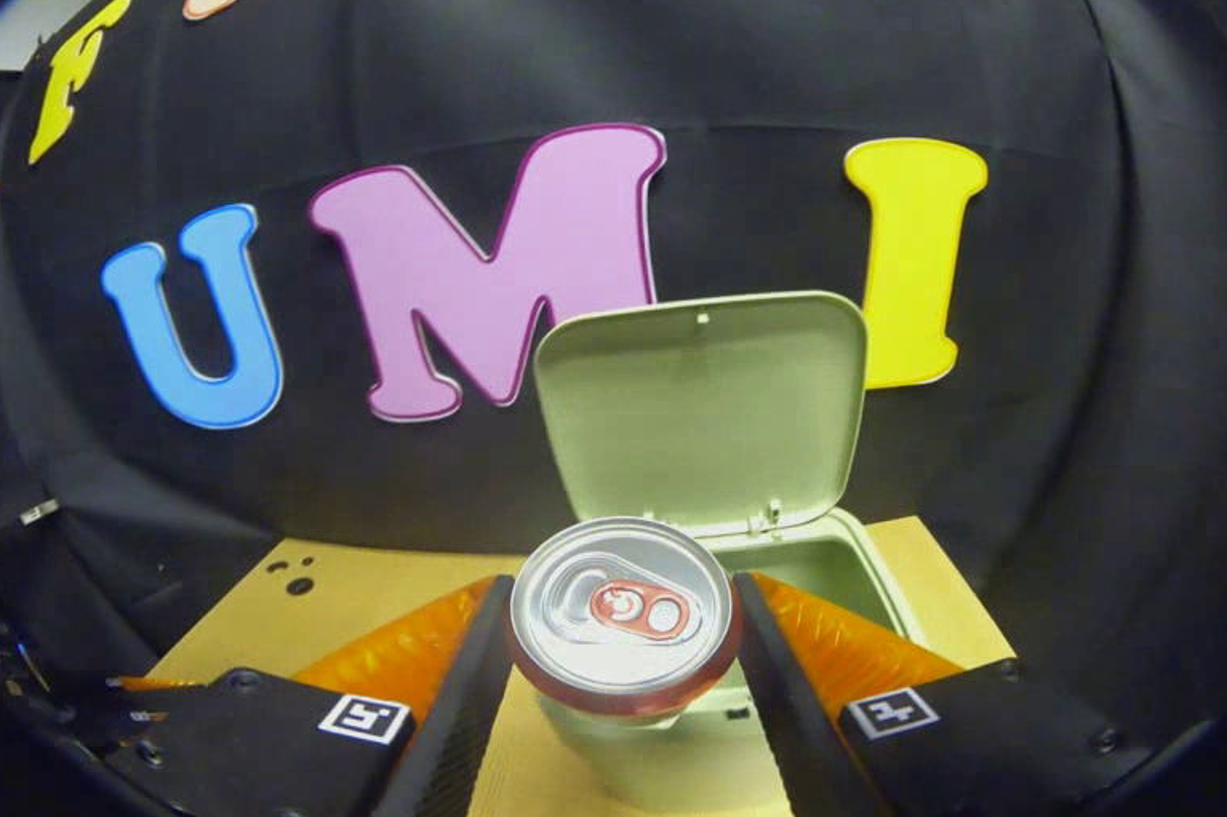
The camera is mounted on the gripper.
Out of the raised lid and the red pop can, which is closer in? Reply in plain English.
The red pop can is in front.
Would the raised lid go between two walls 4 inches apart? Yes or no?
No.
